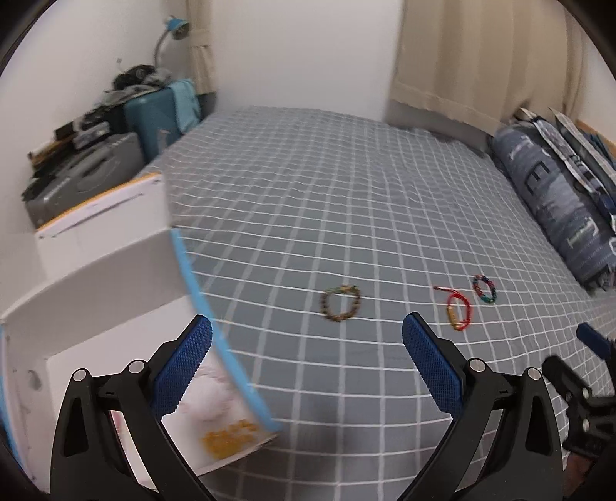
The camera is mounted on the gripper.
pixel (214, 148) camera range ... 71cm
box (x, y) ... (115, 328)
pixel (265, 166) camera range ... 65cm
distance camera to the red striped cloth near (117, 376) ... not in view
